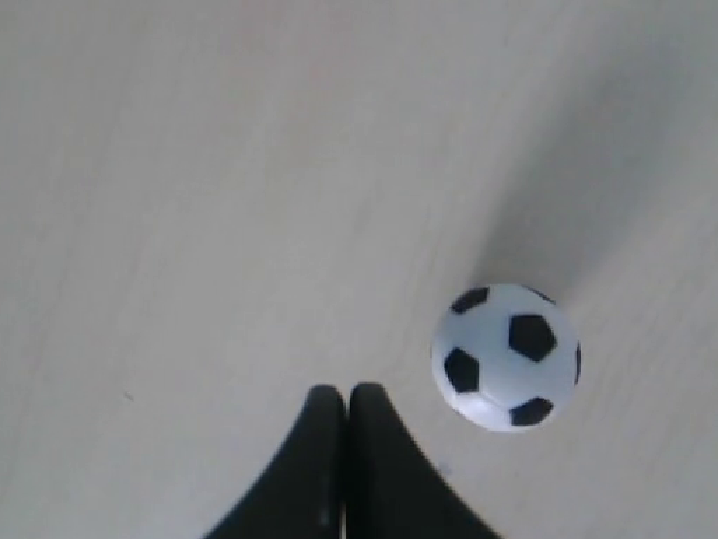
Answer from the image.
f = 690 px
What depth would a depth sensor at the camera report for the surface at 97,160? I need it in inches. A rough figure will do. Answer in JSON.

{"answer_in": 7}

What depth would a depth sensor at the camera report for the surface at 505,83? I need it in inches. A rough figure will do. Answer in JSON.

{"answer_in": 7}

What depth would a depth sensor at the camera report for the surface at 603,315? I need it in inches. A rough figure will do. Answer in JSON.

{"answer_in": 7}

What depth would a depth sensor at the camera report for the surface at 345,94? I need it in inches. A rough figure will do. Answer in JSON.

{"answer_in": 7}

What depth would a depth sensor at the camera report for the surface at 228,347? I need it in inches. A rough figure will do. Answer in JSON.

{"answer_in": 8}

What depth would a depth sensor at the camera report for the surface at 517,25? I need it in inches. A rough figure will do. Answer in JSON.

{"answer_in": 6}

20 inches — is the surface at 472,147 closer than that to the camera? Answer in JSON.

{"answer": true}

